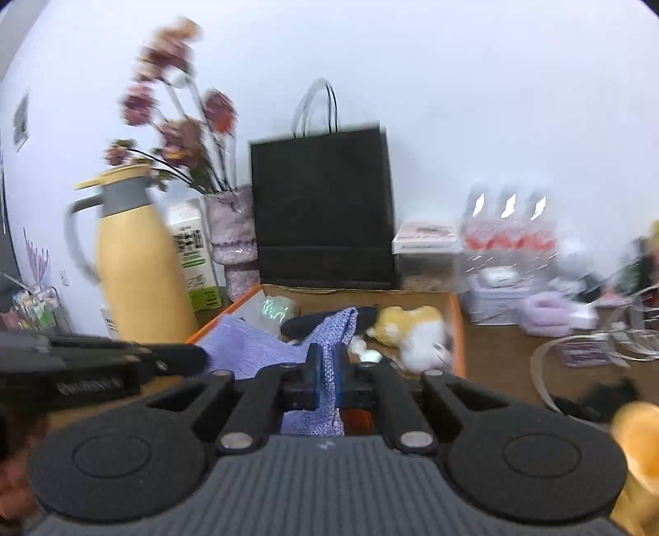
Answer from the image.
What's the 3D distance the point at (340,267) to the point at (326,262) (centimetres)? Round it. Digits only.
3
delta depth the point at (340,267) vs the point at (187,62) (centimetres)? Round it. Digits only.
20
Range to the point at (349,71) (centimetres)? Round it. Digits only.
50
